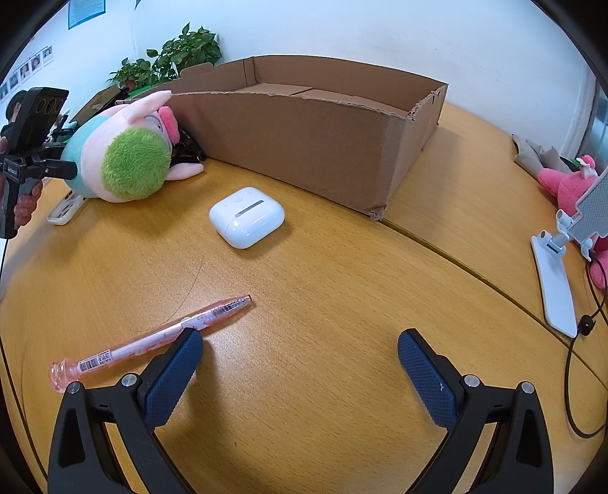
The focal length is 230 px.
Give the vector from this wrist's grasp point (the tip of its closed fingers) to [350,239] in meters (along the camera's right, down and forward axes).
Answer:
(0.032, -0.051, 0.026)

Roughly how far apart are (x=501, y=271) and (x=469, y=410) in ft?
0.472

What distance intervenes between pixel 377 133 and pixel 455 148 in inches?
10.66

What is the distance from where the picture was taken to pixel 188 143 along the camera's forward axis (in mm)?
209

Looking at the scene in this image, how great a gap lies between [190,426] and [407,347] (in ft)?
0.369

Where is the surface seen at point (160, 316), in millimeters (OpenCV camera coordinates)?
(-85, 33, 120)

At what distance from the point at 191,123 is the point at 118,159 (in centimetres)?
10.3

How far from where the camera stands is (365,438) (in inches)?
3.28

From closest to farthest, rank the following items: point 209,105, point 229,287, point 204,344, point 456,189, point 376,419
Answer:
point 376,419 → point 204,344 → point 229,287 → point 209,105 → point 456,189

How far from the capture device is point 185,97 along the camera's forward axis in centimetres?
17.3

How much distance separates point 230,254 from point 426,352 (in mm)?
126

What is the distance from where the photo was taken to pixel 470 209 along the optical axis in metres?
0.180

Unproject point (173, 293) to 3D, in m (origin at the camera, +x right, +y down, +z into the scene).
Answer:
(-0.079, 0.020, 0.130)

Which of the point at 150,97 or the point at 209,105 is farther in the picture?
the point at 209,105

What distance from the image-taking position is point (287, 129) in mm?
148

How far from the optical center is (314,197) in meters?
0.182

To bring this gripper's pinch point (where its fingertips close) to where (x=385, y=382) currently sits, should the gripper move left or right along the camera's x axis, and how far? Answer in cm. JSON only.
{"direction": "right", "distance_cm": 4.0}

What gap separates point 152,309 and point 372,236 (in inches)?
6.04

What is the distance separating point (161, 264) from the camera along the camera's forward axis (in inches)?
5.66

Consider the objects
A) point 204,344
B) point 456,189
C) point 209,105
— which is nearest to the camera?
point 204,344

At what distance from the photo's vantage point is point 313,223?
0.164 metres

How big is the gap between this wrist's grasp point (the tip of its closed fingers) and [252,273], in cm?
4.4

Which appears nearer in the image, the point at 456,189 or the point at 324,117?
the point at 324,117

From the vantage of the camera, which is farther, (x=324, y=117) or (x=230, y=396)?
(x=324, y=117)

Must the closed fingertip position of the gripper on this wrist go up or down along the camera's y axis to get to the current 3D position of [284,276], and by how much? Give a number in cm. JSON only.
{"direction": "up", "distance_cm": 2.8}

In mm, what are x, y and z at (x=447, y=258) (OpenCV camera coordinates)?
(106, -3, 147)

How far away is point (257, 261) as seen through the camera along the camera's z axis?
14.5 centimetres
